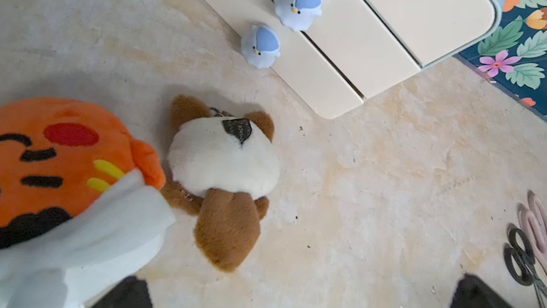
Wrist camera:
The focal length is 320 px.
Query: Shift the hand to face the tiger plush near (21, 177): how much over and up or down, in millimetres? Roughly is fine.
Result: left 116 mm and up 6 mm
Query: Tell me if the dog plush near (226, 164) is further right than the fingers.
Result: no
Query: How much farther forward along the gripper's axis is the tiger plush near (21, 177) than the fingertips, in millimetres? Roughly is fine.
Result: 43 mm
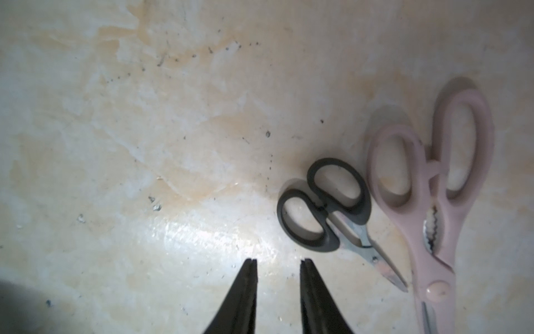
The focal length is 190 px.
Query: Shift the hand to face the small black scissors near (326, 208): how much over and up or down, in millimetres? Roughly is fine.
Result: right 37 mm and up 7 mm
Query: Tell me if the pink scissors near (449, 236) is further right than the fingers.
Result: yes
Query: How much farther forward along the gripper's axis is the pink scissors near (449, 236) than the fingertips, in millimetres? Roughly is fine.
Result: 30 mm
